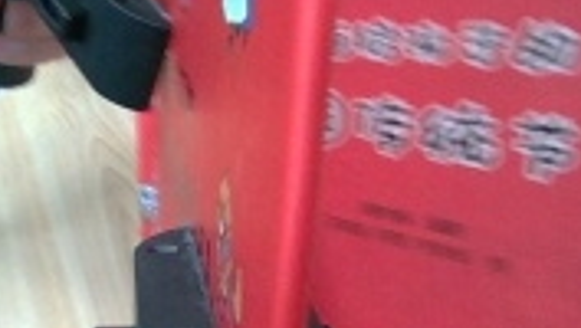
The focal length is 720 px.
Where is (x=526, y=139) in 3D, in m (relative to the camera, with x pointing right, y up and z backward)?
(0.063, 0.006, -0.214)

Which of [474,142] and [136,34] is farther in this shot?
[474,142]

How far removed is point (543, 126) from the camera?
0.214 metres

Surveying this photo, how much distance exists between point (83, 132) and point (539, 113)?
1.042 ft

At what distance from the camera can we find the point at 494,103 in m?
0.216

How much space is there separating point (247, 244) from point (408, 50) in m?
0.157

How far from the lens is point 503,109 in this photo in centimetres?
21.5

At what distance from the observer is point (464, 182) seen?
0.213 metres

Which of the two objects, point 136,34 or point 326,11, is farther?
point 136,34

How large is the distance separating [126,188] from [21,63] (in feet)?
0.556

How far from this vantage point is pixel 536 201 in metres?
0.212

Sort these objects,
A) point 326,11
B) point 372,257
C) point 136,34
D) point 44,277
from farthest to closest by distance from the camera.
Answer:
point 44,277, point 372,257, point 136,34, point 326,11

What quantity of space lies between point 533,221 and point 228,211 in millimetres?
150

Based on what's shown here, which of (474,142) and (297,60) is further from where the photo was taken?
(474,142)

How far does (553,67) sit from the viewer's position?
8.52 inches

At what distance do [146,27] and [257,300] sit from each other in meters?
0.092

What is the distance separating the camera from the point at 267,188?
6.5 cm

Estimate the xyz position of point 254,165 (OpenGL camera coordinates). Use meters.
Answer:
(-0.004, 0.000, -0.070)

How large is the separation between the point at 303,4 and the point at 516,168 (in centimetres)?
16.8

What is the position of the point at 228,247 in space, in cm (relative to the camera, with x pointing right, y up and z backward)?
(-0.7, -0.9, -7.9)

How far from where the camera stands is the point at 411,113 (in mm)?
216

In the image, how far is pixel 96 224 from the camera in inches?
16.08

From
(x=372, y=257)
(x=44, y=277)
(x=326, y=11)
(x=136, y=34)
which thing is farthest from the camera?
(x=44, y=277)
